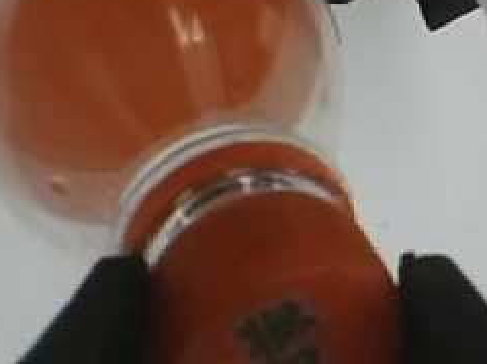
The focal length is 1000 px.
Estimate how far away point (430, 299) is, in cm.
10.4
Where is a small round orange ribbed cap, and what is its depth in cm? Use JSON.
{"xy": [275, 326], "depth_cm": 10.5}
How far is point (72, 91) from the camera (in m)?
0.14
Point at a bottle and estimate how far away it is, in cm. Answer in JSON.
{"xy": [144, 56], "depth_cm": 13.8}
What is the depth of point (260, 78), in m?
0.14
